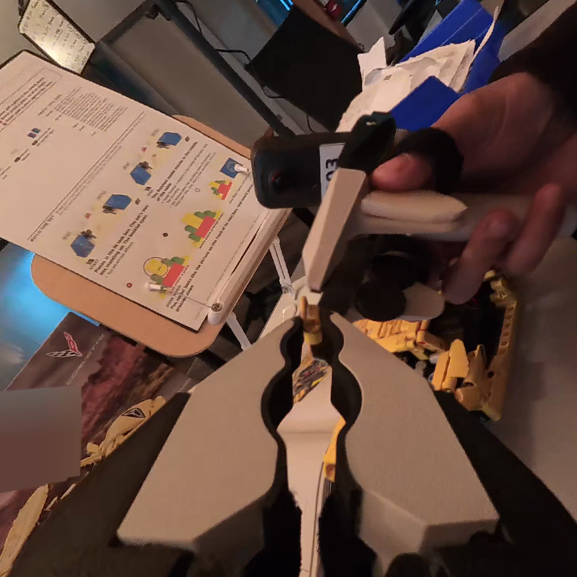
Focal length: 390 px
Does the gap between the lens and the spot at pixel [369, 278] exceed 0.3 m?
no
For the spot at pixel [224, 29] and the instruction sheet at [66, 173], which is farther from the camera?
the spot at pixel [224, 29]
